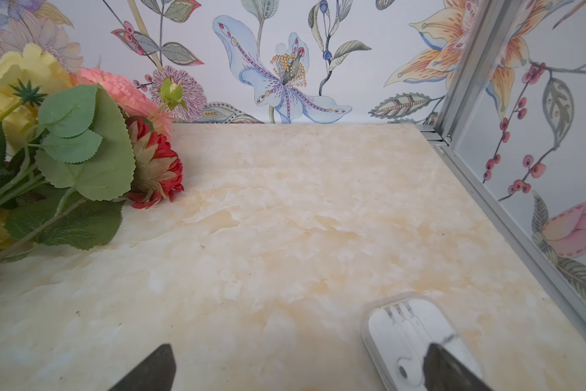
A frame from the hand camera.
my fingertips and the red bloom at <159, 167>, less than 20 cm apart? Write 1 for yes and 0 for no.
0
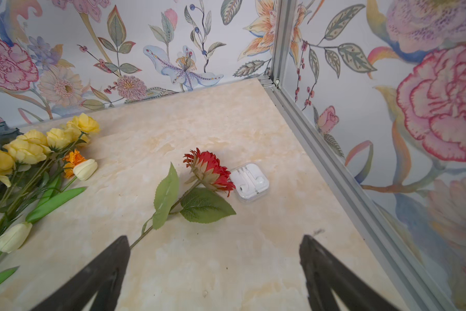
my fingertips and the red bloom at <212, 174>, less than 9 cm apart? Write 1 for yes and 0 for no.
0
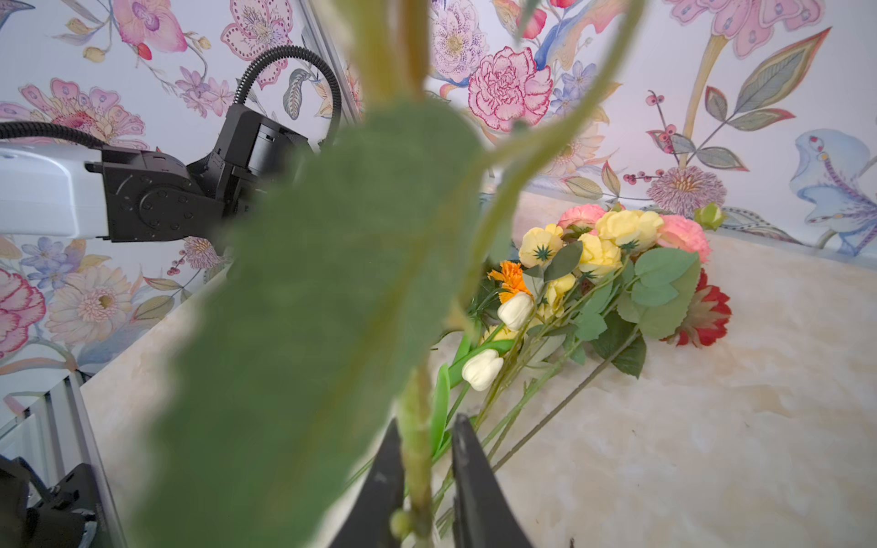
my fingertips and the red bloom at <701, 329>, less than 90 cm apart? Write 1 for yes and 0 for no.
1
